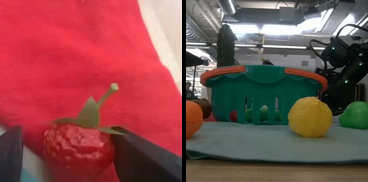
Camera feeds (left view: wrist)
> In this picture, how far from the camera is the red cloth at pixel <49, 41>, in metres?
The red cloth at pixel <49, 41> sits about 0.140 metres away.
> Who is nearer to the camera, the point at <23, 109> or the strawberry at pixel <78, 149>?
That's the strawberry at pixel <78, 149>.
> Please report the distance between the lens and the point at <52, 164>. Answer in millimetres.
I'd say 96 millimetres.
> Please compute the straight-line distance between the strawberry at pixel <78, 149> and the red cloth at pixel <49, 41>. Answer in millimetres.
Approximately 75 millimetres.
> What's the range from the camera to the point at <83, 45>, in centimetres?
I'd say 14.6 centimetres.
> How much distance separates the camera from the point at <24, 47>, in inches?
5.3 inches.
